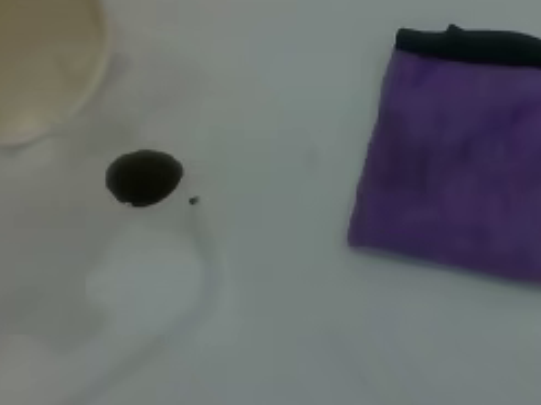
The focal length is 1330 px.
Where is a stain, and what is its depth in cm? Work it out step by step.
Position in the image: (141, 179)
Edges: (106, 179), (181, 179)
Size in the image = 181 - 106 = 75 px
Physical size ~ 3.4 cm
Distance = focal length * physical size / size in the image = 1330 * 3.4 / 75 = 60.3 cm
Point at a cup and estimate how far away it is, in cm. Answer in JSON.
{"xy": [7, 45], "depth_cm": 61.2}
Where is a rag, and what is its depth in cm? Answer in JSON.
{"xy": [493, 170], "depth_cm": 58.0}
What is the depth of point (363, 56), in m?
0.630
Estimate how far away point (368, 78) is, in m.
0.623
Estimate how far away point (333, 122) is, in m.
0.610
